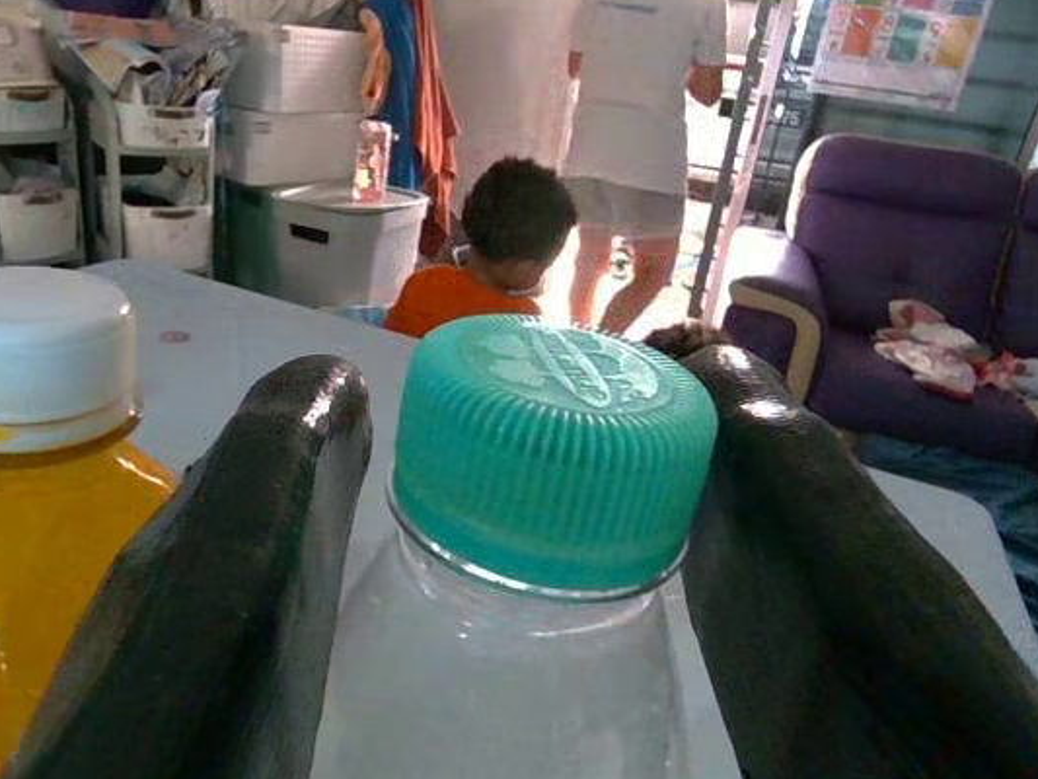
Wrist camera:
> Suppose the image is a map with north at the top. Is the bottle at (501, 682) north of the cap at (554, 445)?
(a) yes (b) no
b
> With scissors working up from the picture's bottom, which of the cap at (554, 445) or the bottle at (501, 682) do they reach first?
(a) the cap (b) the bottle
b
